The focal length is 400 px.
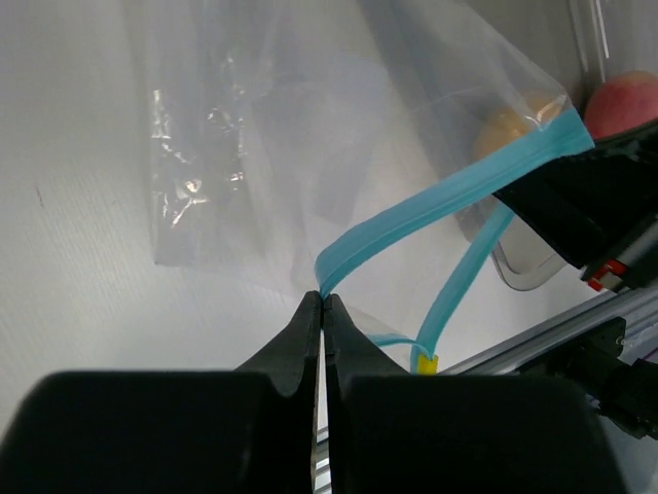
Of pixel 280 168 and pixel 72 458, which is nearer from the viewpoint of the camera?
pixel 72 458

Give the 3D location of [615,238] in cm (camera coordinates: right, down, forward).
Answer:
(14.2, -0.6, 19.8)

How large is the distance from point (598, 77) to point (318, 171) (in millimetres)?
348

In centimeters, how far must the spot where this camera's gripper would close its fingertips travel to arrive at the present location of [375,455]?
11.8

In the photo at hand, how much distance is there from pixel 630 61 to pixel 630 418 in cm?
41.9

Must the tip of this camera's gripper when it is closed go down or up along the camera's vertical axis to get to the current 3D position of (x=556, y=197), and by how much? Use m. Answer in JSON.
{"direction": "up", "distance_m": 0.048}

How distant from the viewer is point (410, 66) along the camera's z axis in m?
0.36

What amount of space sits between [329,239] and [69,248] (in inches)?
8.35

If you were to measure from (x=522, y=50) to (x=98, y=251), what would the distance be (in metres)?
0.43

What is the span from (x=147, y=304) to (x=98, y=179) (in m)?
0.11

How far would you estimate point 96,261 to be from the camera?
1.012 feet

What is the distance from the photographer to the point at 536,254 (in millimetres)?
388

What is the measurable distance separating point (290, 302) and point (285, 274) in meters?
0.03

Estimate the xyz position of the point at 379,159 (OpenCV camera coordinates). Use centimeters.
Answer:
(4.6, -8.6, 37.5)

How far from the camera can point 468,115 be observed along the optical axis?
397 mm

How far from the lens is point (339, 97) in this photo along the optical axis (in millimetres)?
343

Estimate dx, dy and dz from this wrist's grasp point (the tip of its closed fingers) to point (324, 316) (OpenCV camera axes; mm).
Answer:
(0, 0, -29)

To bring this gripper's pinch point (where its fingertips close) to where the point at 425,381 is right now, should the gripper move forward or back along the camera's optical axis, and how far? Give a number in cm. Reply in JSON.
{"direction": "back", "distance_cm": 11.6}

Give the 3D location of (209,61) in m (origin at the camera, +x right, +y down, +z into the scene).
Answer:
(-0.091, -0.141, 0.297)

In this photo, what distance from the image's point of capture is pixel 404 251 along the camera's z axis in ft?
1.37

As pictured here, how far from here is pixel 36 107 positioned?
0.27 m

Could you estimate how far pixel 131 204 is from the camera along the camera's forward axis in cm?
30.6

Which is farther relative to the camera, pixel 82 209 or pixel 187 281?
pixel 187 281

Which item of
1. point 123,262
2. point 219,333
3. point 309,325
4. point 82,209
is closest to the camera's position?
point 309,325

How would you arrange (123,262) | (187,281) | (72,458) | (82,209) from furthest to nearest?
(187,281) > (123,262) > (82,209) > (72,458)

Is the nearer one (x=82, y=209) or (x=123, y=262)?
(x=82, y=209)

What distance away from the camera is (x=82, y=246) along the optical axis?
0.30 meters
